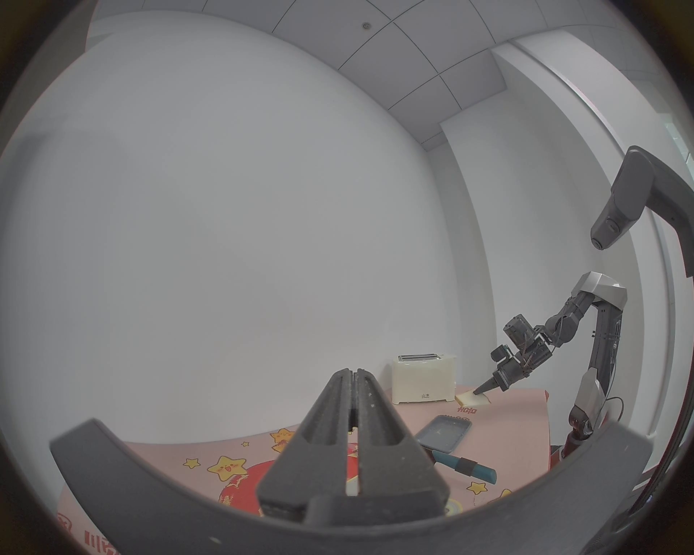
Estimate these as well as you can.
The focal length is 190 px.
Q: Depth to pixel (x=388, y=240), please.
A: The depth is 0.922 m.
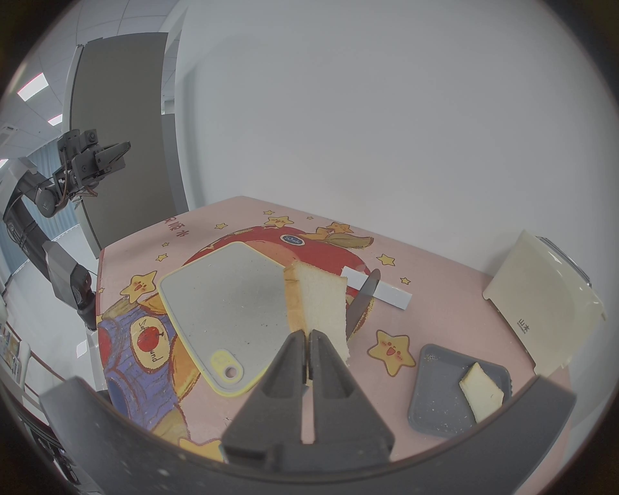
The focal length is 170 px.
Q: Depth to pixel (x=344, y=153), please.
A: The depth is 0.400 m.
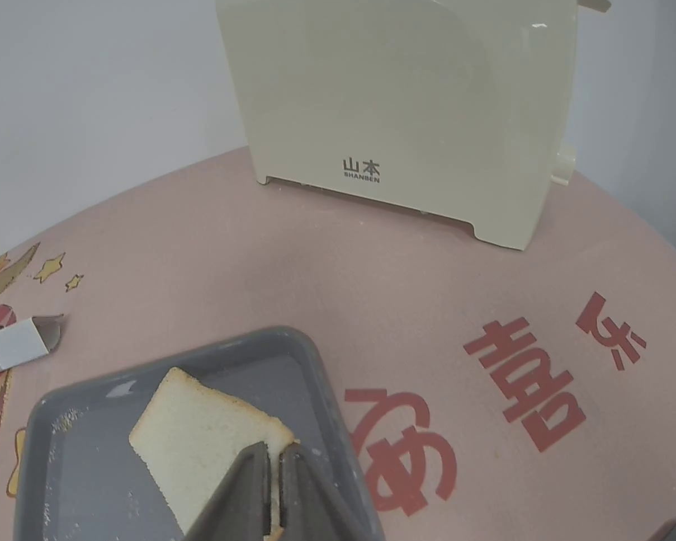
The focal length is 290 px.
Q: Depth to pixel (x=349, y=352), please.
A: The depth is 0.131 m.
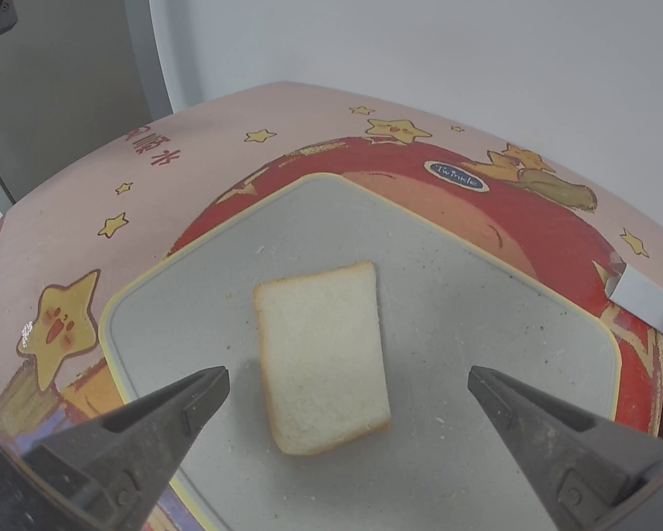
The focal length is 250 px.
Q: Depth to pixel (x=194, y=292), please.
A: The depth is 0.135 m.
